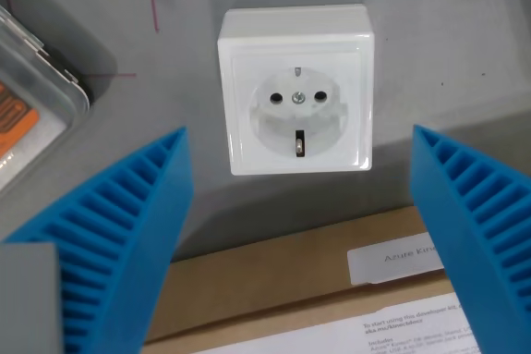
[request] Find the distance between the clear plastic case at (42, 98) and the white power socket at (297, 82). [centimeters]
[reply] 11.6
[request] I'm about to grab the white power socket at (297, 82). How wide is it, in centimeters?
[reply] 6.0
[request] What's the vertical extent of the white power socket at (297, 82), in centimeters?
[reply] 5.1
